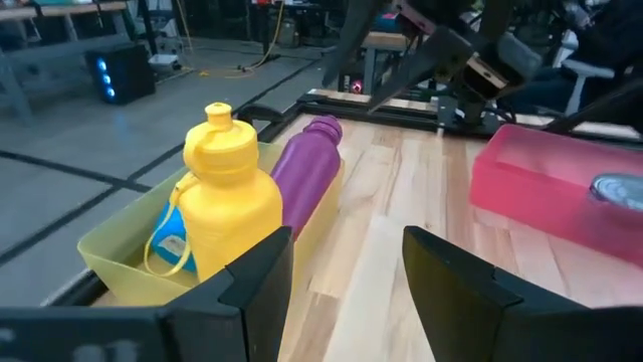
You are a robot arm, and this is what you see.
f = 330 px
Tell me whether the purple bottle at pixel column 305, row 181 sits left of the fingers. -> yes
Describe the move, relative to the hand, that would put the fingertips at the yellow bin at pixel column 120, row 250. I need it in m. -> left 0.216 metres, down 0.119 metres and forward 0.185 metres
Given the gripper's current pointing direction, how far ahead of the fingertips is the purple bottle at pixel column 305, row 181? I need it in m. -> 0.241 metres
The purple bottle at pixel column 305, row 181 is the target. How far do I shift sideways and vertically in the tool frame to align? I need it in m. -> left 0.030 metres and down 0.064 metres
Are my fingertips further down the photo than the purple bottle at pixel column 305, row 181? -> yes
